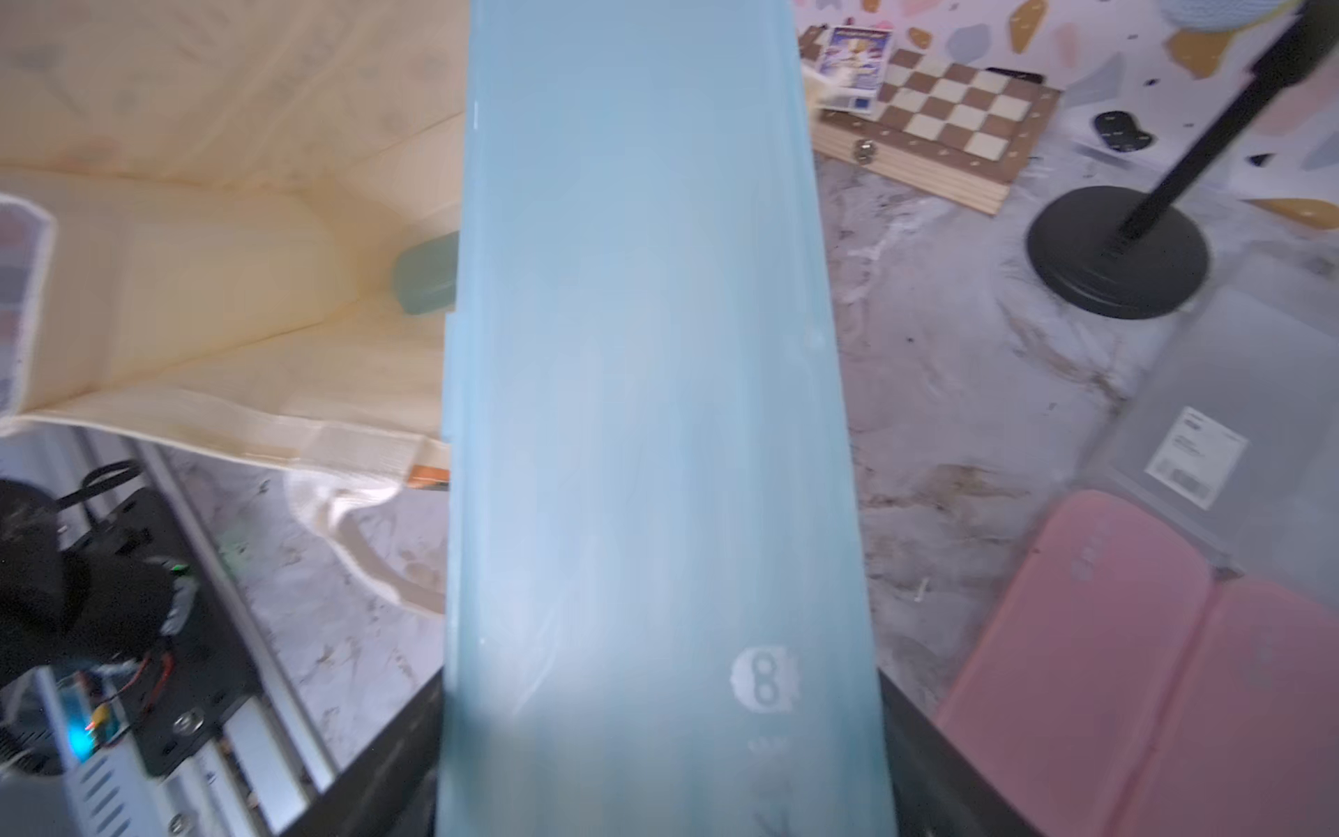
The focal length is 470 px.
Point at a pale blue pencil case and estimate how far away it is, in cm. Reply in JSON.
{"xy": [653, 363], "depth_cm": 8.6}
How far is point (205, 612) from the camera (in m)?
0.328
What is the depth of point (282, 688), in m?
0.309
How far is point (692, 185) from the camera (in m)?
0.098
